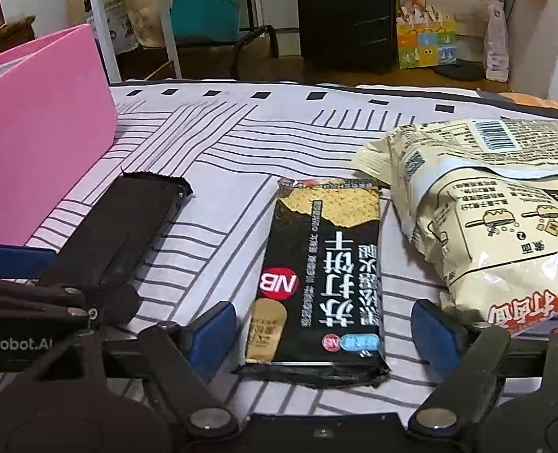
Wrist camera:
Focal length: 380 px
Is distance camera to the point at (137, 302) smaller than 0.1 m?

no

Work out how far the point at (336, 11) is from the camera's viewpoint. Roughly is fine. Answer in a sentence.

It's about 1.20 m away.

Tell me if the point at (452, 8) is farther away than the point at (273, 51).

no

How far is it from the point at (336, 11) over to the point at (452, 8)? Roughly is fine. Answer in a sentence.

I'd say 0.50 m.

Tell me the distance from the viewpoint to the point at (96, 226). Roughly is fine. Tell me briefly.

Approximately 0.19 m.

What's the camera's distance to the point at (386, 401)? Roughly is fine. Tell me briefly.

0.13 m, roughly.

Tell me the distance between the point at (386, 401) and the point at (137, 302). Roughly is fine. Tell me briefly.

Roughly 0.12 m.

